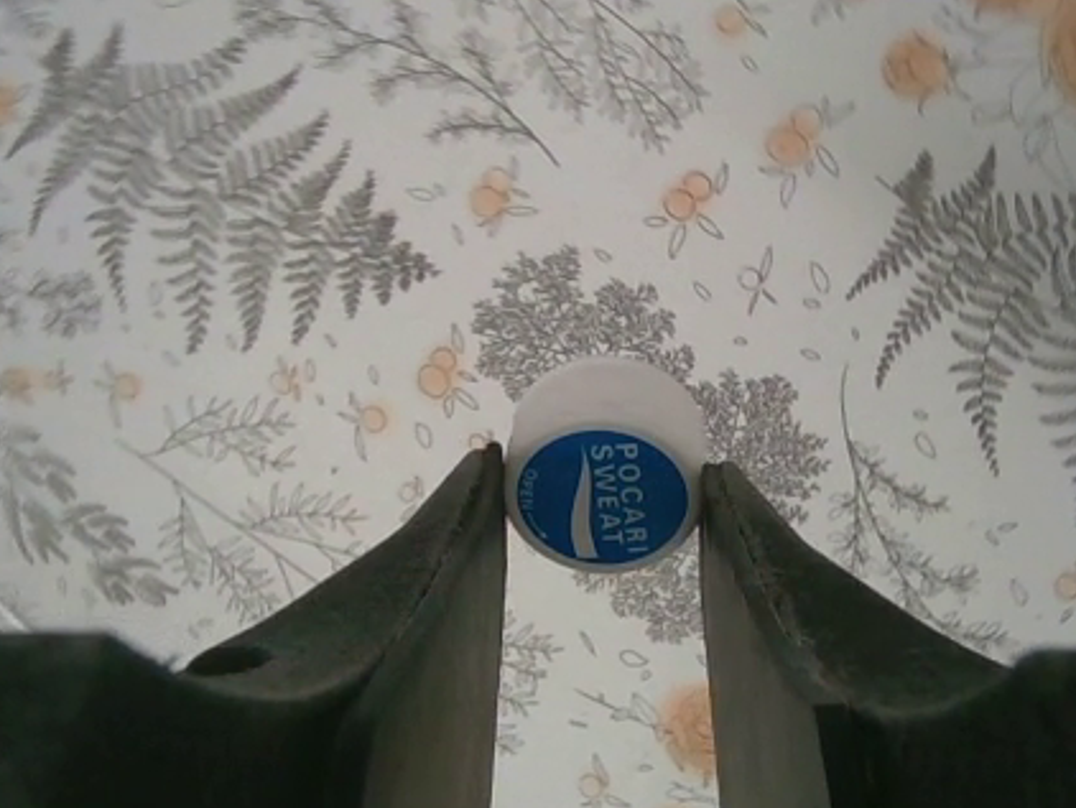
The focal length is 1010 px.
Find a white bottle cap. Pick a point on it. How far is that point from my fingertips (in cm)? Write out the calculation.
Where the fingertips would meet: pixel (607, 479), depth ~ 14.9 cm
White bottle cap: pixel (605, 449), depth ~ 13.7 cm
Forward = object depth - fingertip depth = 13.7 - 14.9 = -1.2 cm
Right of the fingertips ~ 0.0 cm
Down from the fingertips ~ -0.6 cm
Straight-line distance = sqrt(forward**2 + right**2 + down**2) = sqrt((-1.2)**2 + 0.0**2 + (-0.6)**2) = 1.3 cm
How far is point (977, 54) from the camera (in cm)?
29.8
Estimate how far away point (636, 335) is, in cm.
31.4
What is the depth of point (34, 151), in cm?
34.4
